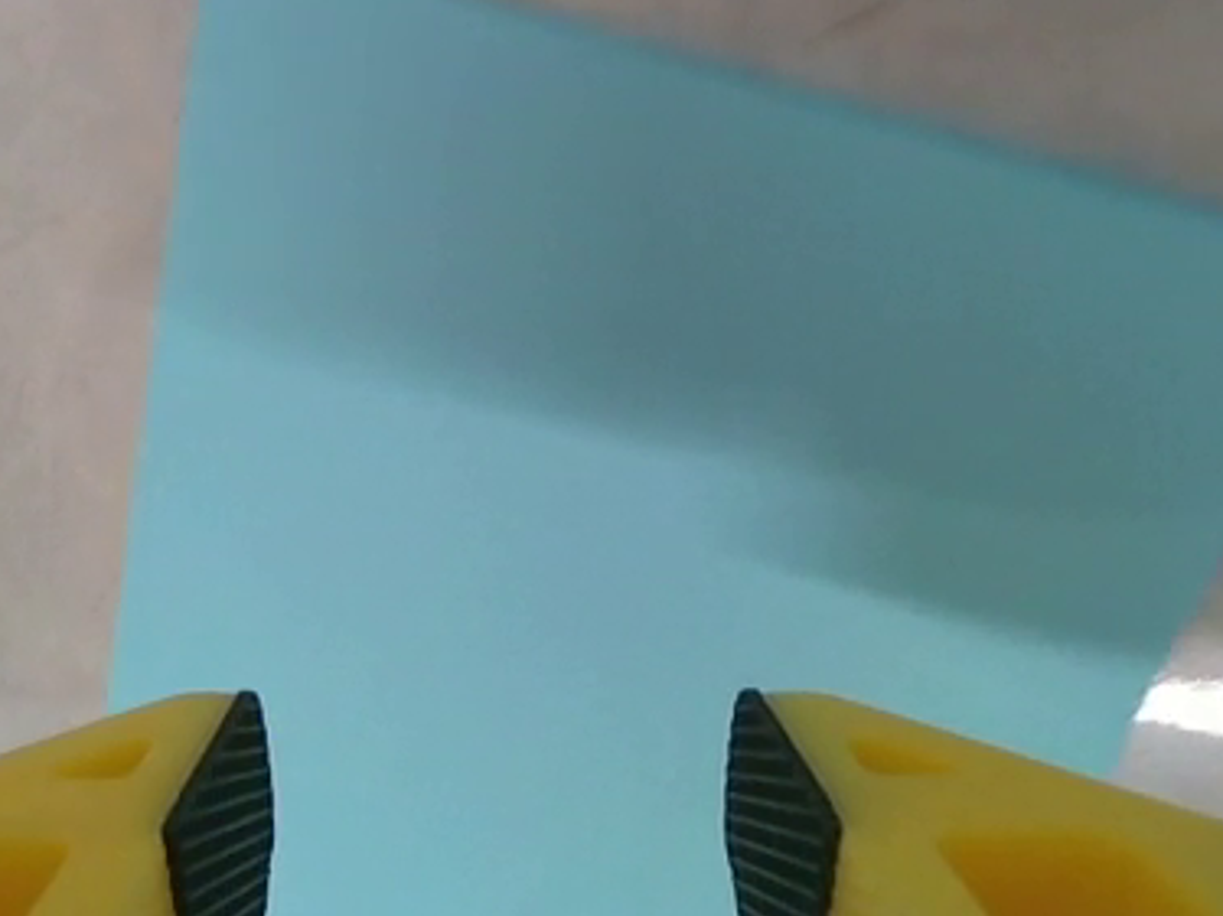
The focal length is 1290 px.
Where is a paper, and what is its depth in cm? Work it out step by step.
Location: (611, 383)
Opposite edges: (143, 456), (1116, 744)
Apparent size = sqrt((1116 - 143)**2 + (744 - 456)**2) = 1015 px
Physical size ~ 9.5 cm
Distance from the camera = focal length * physical size / apparent size = 1290 * 9.5 / 1015 = 12.1 cm
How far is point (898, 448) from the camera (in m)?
0.105
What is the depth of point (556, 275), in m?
0.112
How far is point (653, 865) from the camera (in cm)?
12.6
